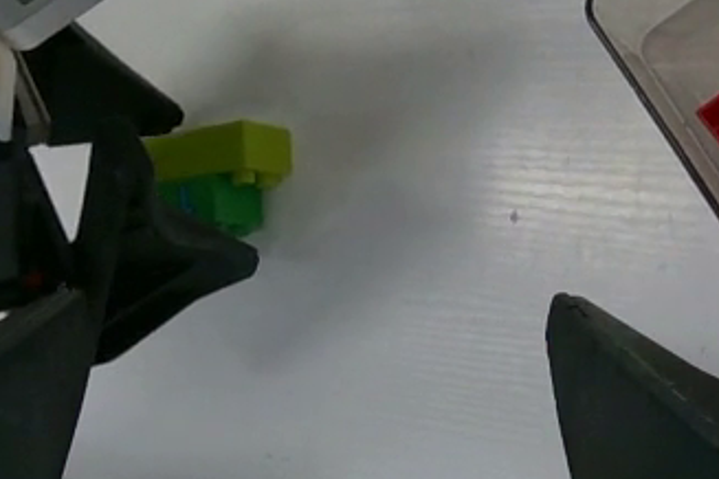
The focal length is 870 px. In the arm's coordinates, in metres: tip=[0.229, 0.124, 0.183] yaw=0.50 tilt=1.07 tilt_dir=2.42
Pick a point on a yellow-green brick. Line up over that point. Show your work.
Yellow-green brick: pixel (249, 152)
Going straight down, the gripper lands at: (596, 301)
Error right in the image ≈ -0.122 m
Error up in the image ≈ 0.055 m
Image right, in the arm's axes = (cos(yaw), sin(yaw)) = (cos(0.50), sin(0.50)) = (0.878, 0.479)
Image up, in the arm's axes = (-sin(yaw), cos(yaw)) = (-0.479, 0.878)
Move = error right * image right + error up * image up = -0.122 * (0.878, 0.479) + 0.055 * (-0.479, 0.878) = (-0.133, -0.010) m
New position = tip + move = (0.229, 0.124) + (-0.133, -0.010) = (0.096, 0.114) m
Length of the move = sqrt((-0.133)^2 + (-0.010)^2) = 0.133 m
Lined up already (within 0.02 m)? 0.133 >= 0.02, so no
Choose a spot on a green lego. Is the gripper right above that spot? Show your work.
Green lego: pixel (225, 203)
Going straight down, the gripper lands at: (596, 301)
Error right in the image ≈ -0.137 m
Error up in the image ≈ 0.037 m
Image right, in the arm's axes = (cos(yaw), sin(yaw)) = (cos(0.50), sin(0.50)) = (0.878, 0.479)
Image up, in the arm's axes = (-sin(yaw), cos(yaw)) = (-0.479, 0.878)
Move = error right * image right + error up * image up = -0.137 * (0.878, 0.479) + 0.037 * (-0.479, 0.878) = (-0.138, -0.033) m
New position = tip + move = (0.229, 0.124) + (-0.138, -0.033) = (0.091, 0.091) m
Length of the move = sqrt((-0.138)^2 + (-0.033)^2) = 0.142 m
Lined up (within 0.02 m)? 0.142 >= 0.02, so no
